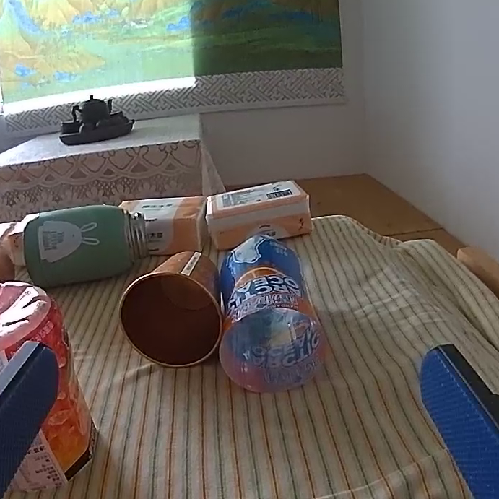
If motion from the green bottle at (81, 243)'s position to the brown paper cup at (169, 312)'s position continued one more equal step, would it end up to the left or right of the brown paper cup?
Right
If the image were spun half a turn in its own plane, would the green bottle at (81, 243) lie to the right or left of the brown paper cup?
Right
